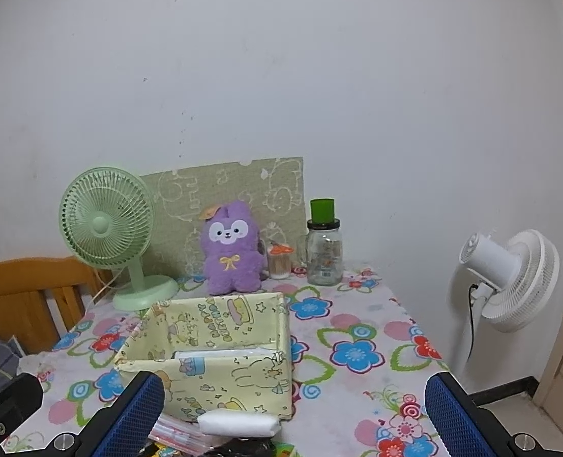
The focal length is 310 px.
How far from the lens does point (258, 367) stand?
28.7 cm

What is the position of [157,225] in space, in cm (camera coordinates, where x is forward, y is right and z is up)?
(78.9, -32.8, 1.6)

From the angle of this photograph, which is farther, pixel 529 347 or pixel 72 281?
pixel 529 347

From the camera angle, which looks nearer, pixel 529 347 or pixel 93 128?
pixel 93 128

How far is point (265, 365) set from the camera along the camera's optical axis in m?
0.287

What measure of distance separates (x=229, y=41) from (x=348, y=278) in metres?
0.665

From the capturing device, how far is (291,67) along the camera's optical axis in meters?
0.714

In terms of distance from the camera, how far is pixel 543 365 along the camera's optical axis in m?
0.930

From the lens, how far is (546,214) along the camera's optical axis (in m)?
0.799

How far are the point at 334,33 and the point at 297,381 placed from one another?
31.01 inches

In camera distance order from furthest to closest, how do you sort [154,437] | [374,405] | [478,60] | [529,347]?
1. [529,347]
2. [478,60]
3. [374,405]
4. [154,437]

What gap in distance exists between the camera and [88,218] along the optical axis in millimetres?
542

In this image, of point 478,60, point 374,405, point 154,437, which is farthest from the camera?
point 478,60

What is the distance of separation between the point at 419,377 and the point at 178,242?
2.169 ft

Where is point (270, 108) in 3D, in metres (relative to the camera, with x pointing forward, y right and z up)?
(0.736, -0.028, 0.300)

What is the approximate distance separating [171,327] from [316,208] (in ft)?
1.245

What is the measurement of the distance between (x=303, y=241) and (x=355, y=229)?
14.0 cm

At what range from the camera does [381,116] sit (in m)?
0.744

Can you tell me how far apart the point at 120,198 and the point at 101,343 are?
0.283 metres

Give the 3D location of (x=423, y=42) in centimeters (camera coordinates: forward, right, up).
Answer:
(69.3, 37.3, 53.4)

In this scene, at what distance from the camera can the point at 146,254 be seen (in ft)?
2.634

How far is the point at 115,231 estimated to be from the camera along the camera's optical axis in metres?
0.561

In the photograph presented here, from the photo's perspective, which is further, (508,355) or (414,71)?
(508,355)
